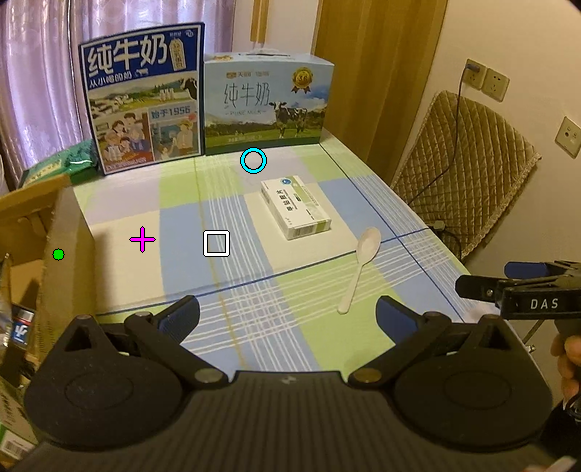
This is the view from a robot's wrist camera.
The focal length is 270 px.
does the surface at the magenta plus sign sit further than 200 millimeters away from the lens yes
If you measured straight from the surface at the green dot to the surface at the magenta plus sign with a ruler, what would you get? ~171 millimeters
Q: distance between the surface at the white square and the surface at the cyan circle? ~238 millimeters
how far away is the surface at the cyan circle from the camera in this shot ~550 millimeters
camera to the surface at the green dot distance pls ~196 millimeters
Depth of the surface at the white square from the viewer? ~382 millimeters
